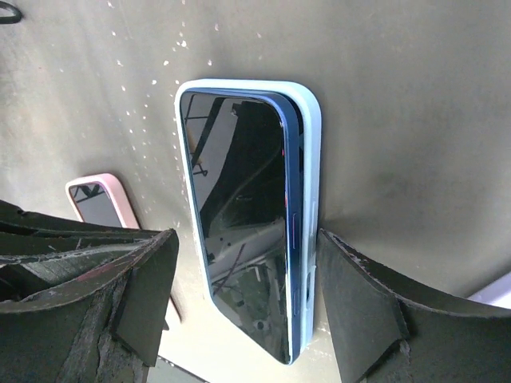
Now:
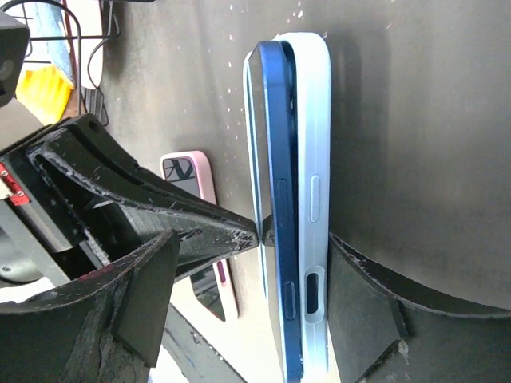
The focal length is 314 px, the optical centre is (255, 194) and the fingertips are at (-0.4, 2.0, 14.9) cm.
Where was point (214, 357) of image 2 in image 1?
[165, 366]
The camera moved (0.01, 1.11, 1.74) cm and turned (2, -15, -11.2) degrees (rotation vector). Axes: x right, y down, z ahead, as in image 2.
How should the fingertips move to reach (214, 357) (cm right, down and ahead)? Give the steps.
In image 1: (165, 366)
Lens distortion: small
Corrected for the turn = (165, 366) rotated by (-2, 15, 11.2) degrees = (217, 359)
Parallax in x = 217 - 214 = 3 px, too small to triangulate
Estimated depth ~ 34.4 cm
Right of the camera ~ -4.5 cm
Down from the camera ~ 18.1 cm
From the fingertips = (right, down, depth) - fingertips = (-4.5, 18.1, 34.4) - (-0.4, 2.0, 14.9) = (-4.1, 16.1, 19.5) cm
Is that point where the fingertips would close? no
